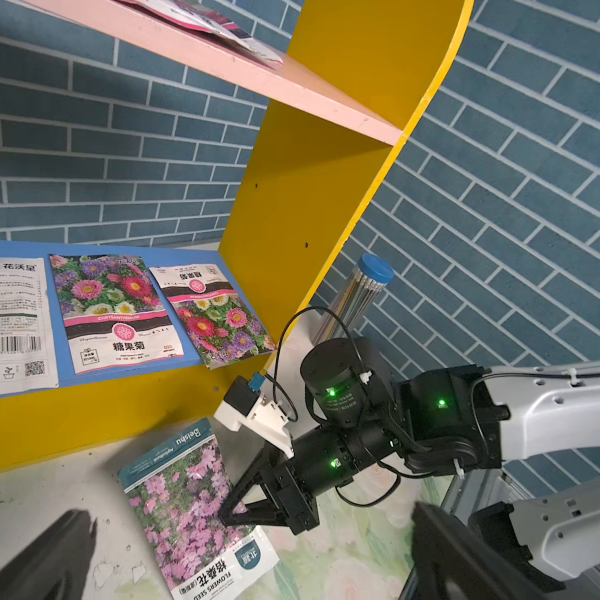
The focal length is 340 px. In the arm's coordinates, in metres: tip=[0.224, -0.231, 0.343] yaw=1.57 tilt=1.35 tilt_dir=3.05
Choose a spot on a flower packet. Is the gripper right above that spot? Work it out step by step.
Flower packet: at (213, 559)
Where the gripper would land: below the image
Gap right in the image ≈ 0.084 m
Gap up in the image ≈ 0.081 m
Image right, in the arm's axes = (cos(yaw), sin(yaw)) = (cos(1.57), sin(1.57)) = (0.001, 1.000)
Image up, in the arm's axes = (-sin(yaw), cos(yaw)) = (-1.000, 0.001)
Move = gap right * image right + gap up * image up = 0.084 * (0.001, 1.000) + 0.081 * (-1.000, 0.001) = (-0.081, 0.084) m
Target = tip + move = (0.224, -0.231) + (-0.081, 0.084) = (0.143, -0.147) m
Length of the move = sqrt((-0.081)^2 + 0.084^2) = 0.117 m
Lined up (within 0.02 m)? 0.117 >= 0.02, so no
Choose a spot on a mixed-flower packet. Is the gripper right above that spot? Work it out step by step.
Mixed-flower packet: at (119, 330)
Where the gripper would land: below the image
Gap right in the image ≈ -0.078 m
Gap up in the image ≈ 0.235 m
Image right, in the arm's axes = (cos(yaw), sin(yaw)) = (cos(1.57), sin(1.57)) = (0.001, 1.000)
Image up, in the arm's axes = (-sin(yaw), cos(yaw)) = (-1.000, 0.001)
Move = gap right * image right + gap up * image up = -0.078 * (0.001, 1.000) + 0.235 * (-1.000, 0.001) = (-0.235, -0.078) m
Target = tip + move = (0.224, -0.231) + (-0.235, -0.078) = (-0.011, -0.309) m
Length of the move = sqrt((-0.235)^2 + (-0.078)^2) = 0.248 m
Lined up (within 0.02 m)? 0.248 >= 0.02, so no
